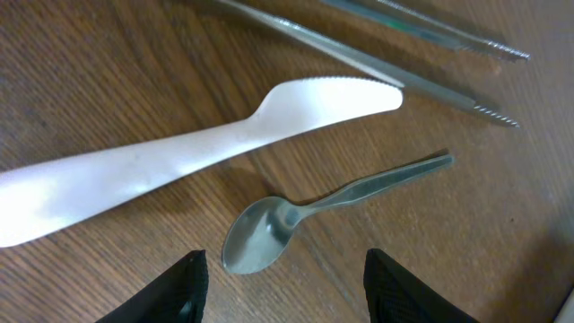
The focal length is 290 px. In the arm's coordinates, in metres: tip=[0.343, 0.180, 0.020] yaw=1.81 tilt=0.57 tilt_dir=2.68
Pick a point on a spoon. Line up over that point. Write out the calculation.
Spoon: at (262, 231)
Going straight down, the gripper lands at: (258, 239)
Gap right in the picture ≈ 0.002 m
Gap up in the picture ≈ 0.003 m
Picture right, in the arm's axes = (cos(yaw), sin(yaw)) = (cos(1.81), sin(1.81)) = (-0.237, 0.972)
Picture up, in the arm's axes = (-sin(yaw), cos(yaw)) = (-0.972, -0.237)
Move = gap right * picture right + gap up * picture up = 0.002 * (-0.237, 0.972) + 0.003 * (-0.972, -0.237) = (-0.003, 0.001) m
Target = tip + move = (0.343, 0.180) + (-0.003, 0.001) = (0.340, 0.181) m
Length of the move = sqrt((-0.003)^2 + 0.001^2) = 0.003 m
Already lined up (within 0.02 m)? 0.003 < 0.02, so yes
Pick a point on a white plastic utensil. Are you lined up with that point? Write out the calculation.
White plastic utensil: at (56, 192)
Going straight down, the gripper lands at: (258, 239)
Gap right in the picture ≈ -0.069 m
Gap up in the picture ≈ 0.023 m
Picture right, in the arm's axes = (cos(yaw), sin(yaw)) = (cos(1.81), sin(1.81)) = (-0.237, 0.972)
Picture up, in the arm's axes = (-sin(yaw), cos(yaw)) = (-0.972, -0.237)
Move = gap right * picture right + gap up * picture up = -0.069 * (-0.237, 0.972) + 0.023 * (-0.972, -0.237) = (-0.006, -0.073) m
Target = tip + move = (0.343, 0.180) + (-0.006, -0.073) = (0.337, 0.107) m
Length of the move = sqrt((-0.006)^2 + (-0.073)^2) = 0.073 m
Lined up (within 0.02 m)? 0.073 >= 0.02, so no
